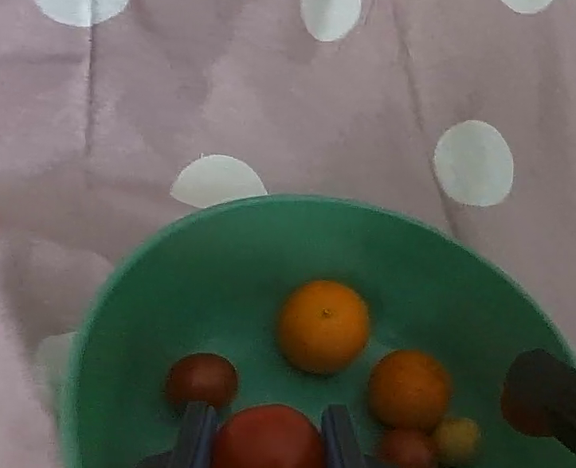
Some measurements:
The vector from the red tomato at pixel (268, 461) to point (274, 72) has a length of 0.306 metres.
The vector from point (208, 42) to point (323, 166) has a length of 0.123 metres.
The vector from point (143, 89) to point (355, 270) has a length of 0.184 metres.
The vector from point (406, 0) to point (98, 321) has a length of 0.345 metres.
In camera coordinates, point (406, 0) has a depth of 0.360 metres.
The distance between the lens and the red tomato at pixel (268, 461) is 0.098 metres.
